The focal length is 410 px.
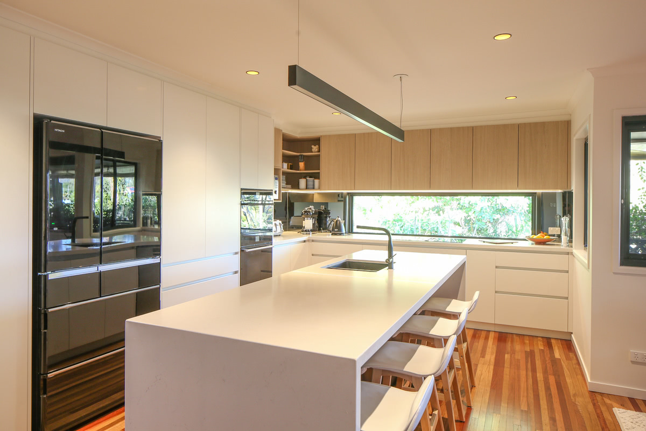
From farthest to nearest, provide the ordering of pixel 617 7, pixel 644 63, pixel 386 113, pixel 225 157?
pixel 386 113
pixel 225 157
pixel 644 63
pixel 617 7

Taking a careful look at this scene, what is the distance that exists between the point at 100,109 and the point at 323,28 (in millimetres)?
1549

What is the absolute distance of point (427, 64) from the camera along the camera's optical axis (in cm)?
312

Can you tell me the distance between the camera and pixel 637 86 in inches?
118

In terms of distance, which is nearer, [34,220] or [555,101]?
[34,220]

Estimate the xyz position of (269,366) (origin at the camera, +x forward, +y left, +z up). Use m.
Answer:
(1.34, 0.17, -0.49)

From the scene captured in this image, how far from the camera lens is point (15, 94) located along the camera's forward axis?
7.36 ft

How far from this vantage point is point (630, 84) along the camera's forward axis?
9.91ft

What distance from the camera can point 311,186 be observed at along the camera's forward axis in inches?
230

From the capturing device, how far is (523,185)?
15.3ft

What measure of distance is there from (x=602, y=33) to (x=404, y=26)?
4.04ft

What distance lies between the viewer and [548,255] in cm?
425

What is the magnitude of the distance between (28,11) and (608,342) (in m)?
4.39

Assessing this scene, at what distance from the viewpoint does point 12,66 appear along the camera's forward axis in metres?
2.23

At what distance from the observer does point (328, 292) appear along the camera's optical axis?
84.0 inches

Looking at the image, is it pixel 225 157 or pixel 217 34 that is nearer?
pixel 217 34

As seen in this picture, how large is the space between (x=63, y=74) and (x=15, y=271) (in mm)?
1192

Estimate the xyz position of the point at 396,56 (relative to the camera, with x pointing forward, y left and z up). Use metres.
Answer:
(2.94, -0.53, 1.14)

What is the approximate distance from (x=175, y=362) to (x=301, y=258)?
383cm

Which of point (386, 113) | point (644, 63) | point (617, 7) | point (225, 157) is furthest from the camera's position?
point (386, 113)

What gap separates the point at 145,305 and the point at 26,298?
829 millimetres

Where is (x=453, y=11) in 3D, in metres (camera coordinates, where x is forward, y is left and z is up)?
(2.25, -0.72, 1.12)

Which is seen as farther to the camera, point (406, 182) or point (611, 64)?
point (406, 182)
